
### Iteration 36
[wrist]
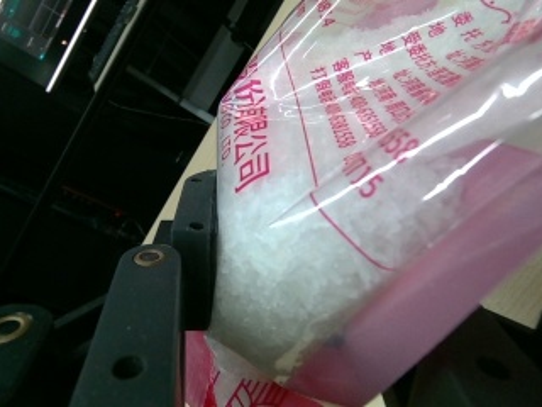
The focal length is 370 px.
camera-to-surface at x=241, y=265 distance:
7.1 centimetres.

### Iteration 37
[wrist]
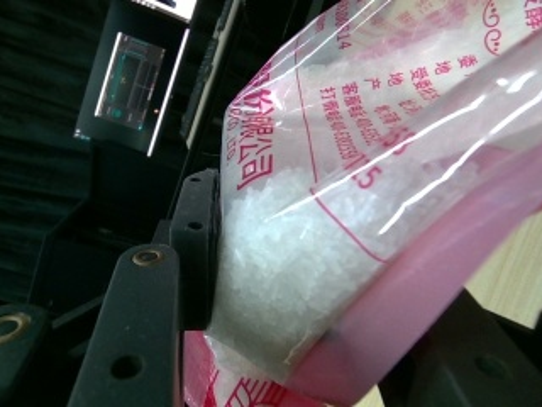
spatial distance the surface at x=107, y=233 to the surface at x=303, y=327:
181.5 centimetres.
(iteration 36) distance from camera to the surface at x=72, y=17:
129.2 centimetres.
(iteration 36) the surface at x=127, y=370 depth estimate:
5.1 centimetres.
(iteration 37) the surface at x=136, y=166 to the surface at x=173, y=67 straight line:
48.1 centimetres.
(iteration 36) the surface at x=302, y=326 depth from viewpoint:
6.4 centimetres.
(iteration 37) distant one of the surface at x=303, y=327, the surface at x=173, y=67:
The surface at x=173, y=67.
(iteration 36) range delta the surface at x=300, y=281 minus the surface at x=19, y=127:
-137.6 centimetres.
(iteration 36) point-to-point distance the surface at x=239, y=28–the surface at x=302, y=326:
125.8 centimetres.
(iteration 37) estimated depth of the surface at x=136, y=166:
166.4 centimetres.
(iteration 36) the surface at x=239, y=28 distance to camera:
117.3 centimetres.
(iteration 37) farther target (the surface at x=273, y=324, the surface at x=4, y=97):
The surface at x=4, y=97.
